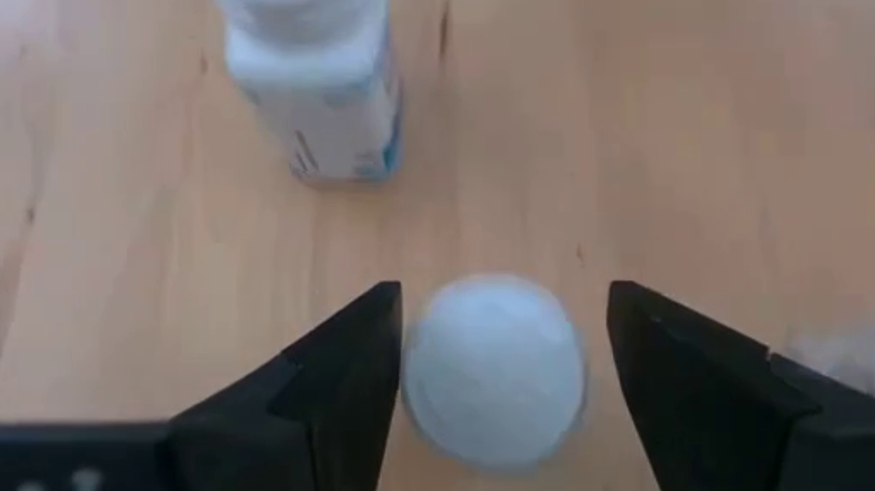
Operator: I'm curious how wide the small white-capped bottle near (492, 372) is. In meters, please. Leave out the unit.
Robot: 0.031
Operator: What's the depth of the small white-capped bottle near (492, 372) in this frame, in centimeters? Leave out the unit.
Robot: 9.5
